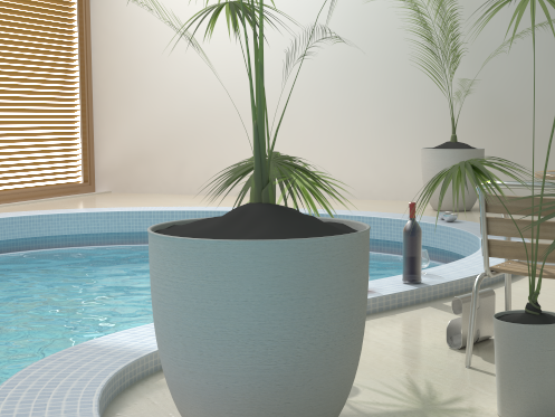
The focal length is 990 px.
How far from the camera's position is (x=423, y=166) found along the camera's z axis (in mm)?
10121

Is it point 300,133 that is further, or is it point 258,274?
point 300,133

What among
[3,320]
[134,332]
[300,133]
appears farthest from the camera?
[300,133]

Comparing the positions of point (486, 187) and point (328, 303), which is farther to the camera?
point (486, 187)

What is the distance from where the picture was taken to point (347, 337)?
2.83 m

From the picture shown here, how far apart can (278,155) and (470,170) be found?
31.1 inches

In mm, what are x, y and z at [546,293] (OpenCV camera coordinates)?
(1488, 470, 5364)

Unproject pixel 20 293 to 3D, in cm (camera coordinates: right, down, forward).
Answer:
(-177, 59, 710)

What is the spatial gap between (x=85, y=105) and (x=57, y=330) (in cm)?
722

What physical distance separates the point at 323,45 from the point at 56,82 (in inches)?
133

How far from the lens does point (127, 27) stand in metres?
12.5

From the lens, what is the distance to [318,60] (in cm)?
1161

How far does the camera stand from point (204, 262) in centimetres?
271

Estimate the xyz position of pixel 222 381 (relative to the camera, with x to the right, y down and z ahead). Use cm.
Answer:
(-15, 48, 275)

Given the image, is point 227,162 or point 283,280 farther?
point 227,162

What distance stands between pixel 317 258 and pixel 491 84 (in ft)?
28.2

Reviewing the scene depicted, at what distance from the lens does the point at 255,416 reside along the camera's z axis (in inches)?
109

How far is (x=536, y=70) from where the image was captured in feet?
34.9

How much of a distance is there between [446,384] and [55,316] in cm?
332

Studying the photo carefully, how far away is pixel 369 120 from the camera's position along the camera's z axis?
11444 millimetres

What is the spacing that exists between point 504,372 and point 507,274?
1110 mm

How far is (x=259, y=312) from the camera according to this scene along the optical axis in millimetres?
2688

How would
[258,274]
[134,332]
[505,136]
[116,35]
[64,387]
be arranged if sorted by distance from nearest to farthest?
[258,274] → [64,387] → [134,332] → [505,136] → [116,35]
